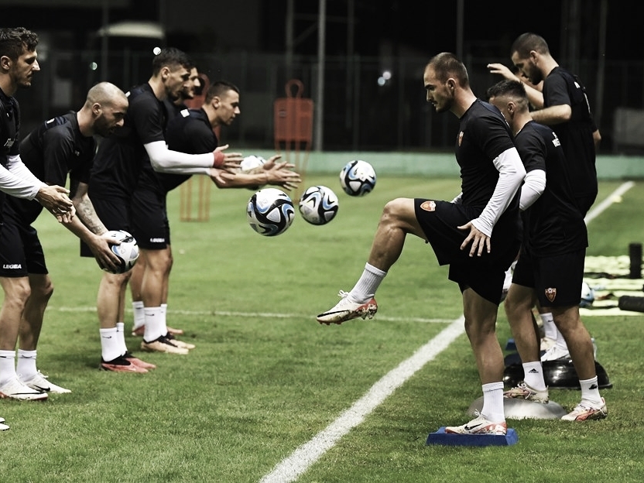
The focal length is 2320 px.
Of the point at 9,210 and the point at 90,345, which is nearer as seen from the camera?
the point at 9,210

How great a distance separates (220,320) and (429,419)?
8706mm

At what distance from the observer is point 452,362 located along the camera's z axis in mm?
20097

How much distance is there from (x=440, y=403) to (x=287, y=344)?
4.96 m

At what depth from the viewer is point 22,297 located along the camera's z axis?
55.5 ft

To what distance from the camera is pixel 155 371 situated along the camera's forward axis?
758 inches

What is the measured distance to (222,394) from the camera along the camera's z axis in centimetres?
1744

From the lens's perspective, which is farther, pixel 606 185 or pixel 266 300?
pixel 606 185

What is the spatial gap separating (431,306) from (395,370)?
23.3ft

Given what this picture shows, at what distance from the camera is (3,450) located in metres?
14.0

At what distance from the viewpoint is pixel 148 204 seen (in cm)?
2167

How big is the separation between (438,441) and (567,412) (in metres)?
1.93

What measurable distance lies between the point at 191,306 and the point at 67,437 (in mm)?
11788

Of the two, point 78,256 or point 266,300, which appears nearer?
point 266,300

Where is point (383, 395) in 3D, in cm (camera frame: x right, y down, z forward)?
(46, 116, 1741)

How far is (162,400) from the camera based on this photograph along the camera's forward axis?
55.6 feet

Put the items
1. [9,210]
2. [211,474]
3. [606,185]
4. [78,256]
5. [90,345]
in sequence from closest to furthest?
[211,474] < [9,210] < [90,345] < [78,256] < [606,185]

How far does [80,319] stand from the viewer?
24481 millimetres

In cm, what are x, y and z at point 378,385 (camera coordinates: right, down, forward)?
(44, 112, 1816)

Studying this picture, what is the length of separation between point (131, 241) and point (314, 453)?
335 cm

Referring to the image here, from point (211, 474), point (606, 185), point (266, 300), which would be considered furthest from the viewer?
point (606, 185)

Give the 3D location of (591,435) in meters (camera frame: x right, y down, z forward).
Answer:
(1.75, 1.26, 15.07)

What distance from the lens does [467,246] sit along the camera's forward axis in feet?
46.0
